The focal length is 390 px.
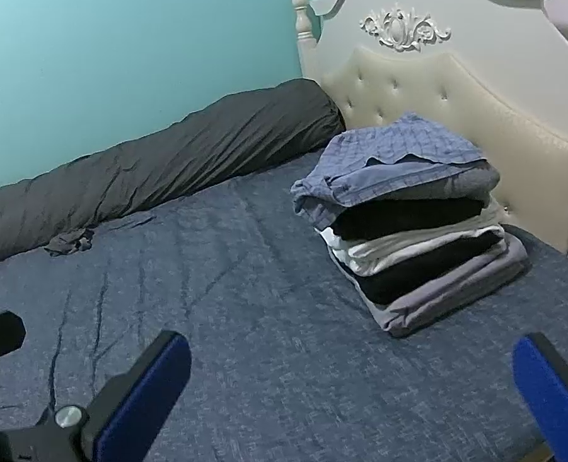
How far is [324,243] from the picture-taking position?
32.93 inches

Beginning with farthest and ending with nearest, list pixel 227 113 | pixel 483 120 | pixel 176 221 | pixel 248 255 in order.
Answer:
pixel 227 113, pixel 176 221, pixel 248 255, pixel 483 120

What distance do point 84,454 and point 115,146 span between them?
1.431 meters

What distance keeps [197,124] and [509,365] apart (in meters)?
1.159

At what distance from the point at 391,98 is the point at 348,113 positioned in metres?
0.289

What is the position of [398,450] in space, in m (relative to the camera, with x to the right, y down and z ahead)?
(0.121, 0.256, 0.383)

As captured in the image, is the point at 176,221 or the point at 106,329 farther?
the point at 176,221

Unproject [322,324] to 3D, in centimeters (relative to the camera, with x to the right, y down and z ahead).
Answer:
(6.1, 15.3, 62.4)

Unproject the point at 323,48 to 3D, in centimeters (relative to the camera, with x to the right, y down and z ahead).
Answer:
(12.0, -63.6, 125.2)

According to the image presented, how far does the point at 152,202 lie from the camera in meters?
1.196

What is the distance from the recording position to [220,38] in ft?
4.450

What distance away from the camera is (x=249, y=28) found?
1365mm

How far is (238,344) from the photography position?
0.633 meters

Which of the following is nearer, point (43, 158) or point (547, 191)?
point (547, 191)

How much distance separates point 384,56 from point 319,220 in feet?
2.083

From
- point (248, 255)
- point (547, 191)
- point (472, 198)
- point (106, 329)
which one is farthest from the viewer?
point (248, 255)

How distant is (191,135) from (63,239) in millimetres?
536

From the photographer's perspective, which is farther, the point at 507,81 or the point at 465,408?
the point at 507,81

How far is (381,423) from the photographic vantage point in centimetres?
42.6

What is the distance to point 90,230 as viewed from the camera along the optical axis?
1136 millimetres

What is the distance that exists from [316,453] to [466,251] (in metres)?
0.347

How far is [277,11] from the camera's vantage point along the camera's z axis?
135.6cm

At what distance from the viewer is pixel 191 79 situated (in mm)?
1401
